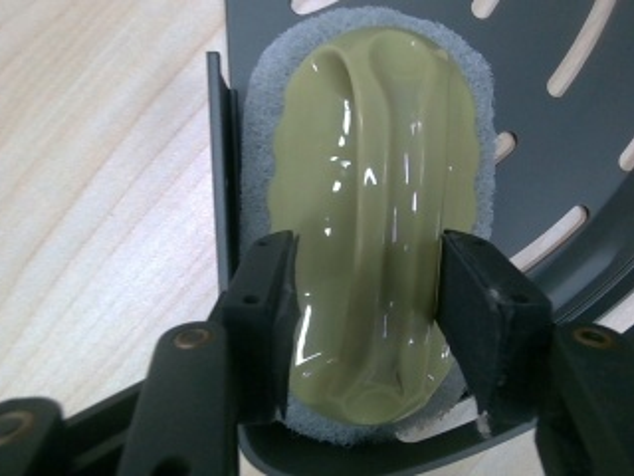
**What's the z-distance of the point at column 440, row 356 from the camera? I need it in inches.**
4.3 in

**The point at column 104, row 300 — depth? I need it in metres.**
0.154 m

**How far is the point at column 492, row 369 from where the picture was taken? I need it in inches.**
2.9 in

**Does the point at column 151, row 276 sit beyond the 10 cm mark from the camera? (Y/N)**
Y

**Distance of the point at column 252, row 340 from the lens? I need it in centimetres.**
7.3 cm

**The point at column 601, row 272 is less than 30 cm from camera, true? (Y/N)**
Y

